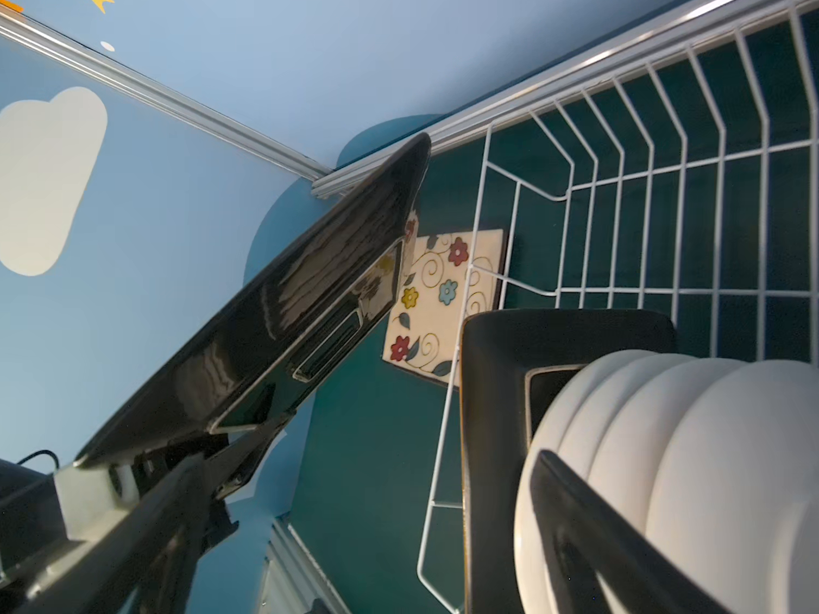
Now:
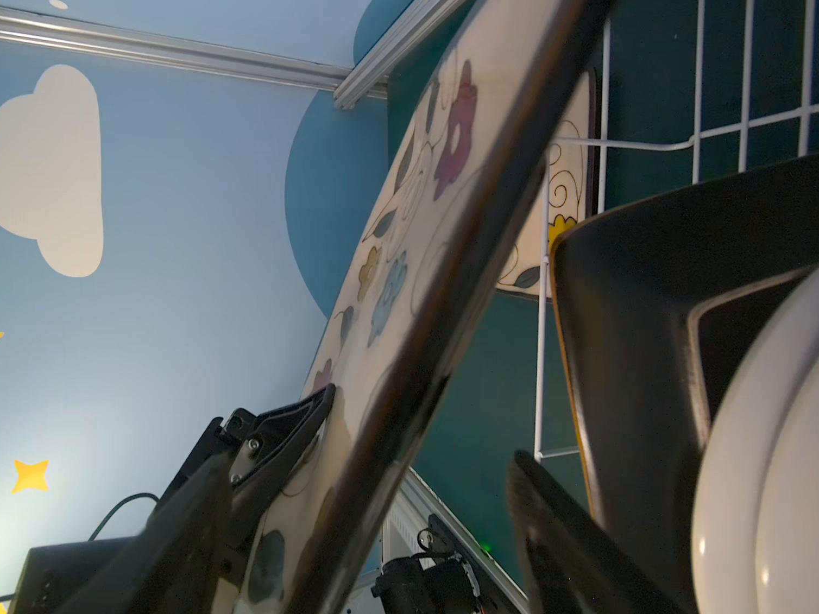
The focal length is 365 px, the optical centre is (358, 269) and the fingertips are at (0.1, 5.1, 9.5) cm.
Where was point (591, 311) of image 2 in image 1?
[478, 364]
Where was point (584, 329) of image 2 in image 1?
[473, 378]
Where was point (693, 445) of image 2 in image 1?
[521, 456]
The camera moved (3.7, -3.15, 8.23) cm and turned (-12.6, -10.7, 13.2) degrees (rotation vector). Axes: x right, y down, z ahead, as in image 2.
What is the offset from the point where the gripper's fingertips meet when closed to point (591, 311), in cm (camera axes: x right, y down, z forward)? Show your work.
Match in image 1: (478, 364)
Lens distortion: small, but non-square pixels can throw off triangulation
Depth ≈ 13.2 cm
Right of the camera = (x - centre x) × depth / focal length = (591 - 358) × 13.2 / 365 = 8.4 cm
Down from the camera = (y - centre y) × depth / focal length = (311 - 269) × 13.2 / 365 = 1.5 cm
From the fingertips = (right, down, depth) - fingertips = (8.4, 1.5, 13.2) - (0.1, 5.1, 9.5) = (8.3, -3.6, 3.7) cm
Would closing now pinch that exact spot? no
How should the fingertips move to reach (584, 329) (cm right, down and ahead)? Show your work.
Match in image 1: (473, 378)
Lens distortion: small, but non-square pixels can throw off triangulation
Depth ≈ 13.4 cm
Right of the camera = (x - centre x) × depth / focal length = (584 - 358) × 13.4 / 365 = 8.3 cm
Down from the camera = (y - centre y) × depth / focal length = (329 - 269) × 13.4 / 365 = 2.2 cm
From the fingertips = (right, down, depth) - fingertips = (8.3, 2.2, 13.4) - (0.1, 5.1, 9.5) = (8.2, -2.9, 3.9) cm
Would closing now pinch that exact spot? no
